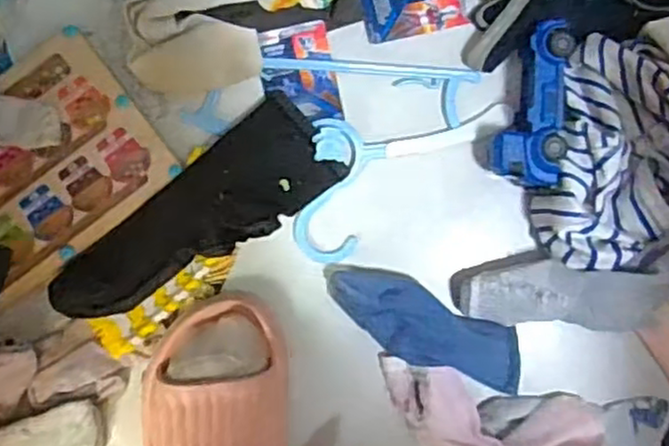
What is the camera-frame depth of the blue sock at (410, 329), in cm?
53.1
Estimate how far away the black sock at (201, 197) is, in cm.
53.2
